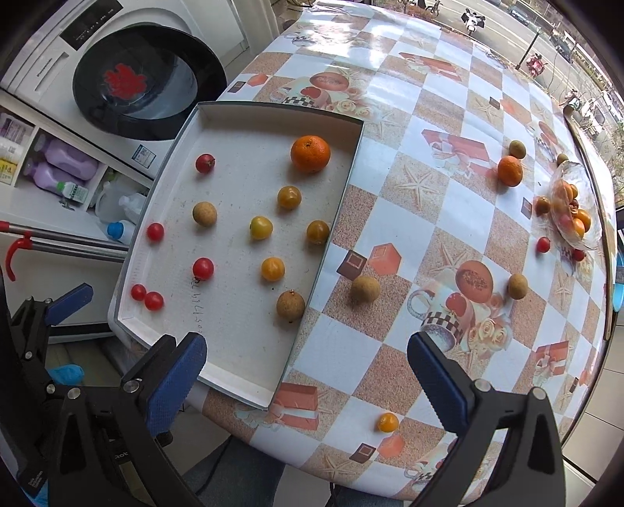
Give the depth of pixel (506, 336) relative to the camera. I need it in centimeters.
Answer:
Looks like 19.0 centimeters.
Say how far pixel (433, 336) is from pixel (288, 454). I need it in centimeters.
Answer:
Approximately 20.0 centimeters.
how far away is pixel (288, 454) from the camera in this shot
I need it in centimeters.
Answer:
20.4 centimeters or so.
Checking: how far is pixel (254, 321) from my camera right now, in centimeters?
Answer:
Approximately 22.4 centimeters.
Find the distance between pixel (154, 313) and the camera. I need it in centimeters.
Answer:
Roughly 23.9 centimeters.
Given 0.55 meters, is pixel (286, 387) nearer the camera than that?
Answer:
Yes.
